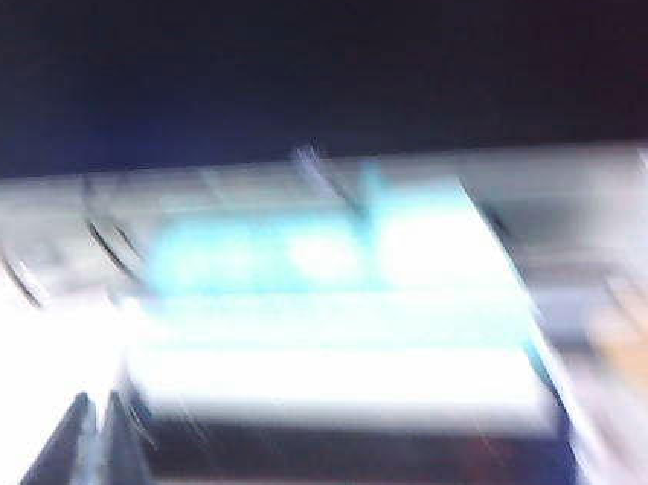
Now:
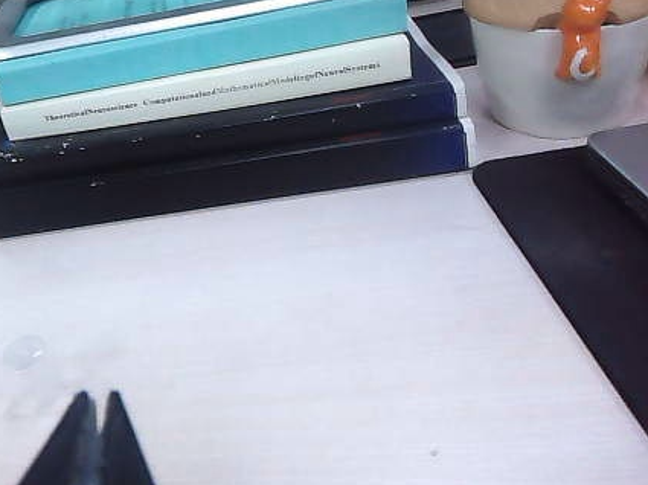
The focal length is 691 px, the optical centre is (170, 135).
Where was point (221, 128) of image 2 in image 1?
[341, 431]
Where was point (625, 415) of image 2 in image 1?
out of view
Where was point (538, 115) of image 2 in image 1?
out of view
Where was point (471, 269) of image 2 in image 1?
out of view
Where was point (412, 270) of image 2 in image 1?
out of view
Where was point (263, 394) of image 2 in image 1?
out of view
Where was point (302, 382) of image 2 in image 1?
out of view
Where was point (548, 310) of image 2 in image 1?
out of view
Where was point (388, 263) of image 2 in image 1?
out of view
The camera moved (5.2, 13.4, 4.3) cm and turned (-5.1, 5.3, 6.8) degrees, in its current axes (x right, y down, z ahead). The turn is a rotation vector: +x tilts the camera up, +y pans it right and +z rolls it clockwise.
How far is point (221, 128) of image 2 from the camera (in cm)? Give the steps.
Same point in image 1: (341, 431)
Lens distortion: small
With the camera's turn undone = (341, 431) rotated by (5.1, -5.3, -6.8) degrees = (299, 339)
Disparity in y = 339 − 128 = 211 px
Pixels from centre = 339 − 135 = 204 px
Depth = (focal length × move down − pixels from centre × move ahead) / disparity = (691 × 13.4 − 204 × 4.3) / 211 = (9259.4 − 877.2) / 211 = 8382.2 / 211 = 39.7 cm
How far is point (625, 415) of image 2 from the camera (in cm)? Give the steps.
Same point in image 1: out of view, so can't triangulate
Estimated depth ≈ 24.7 cm
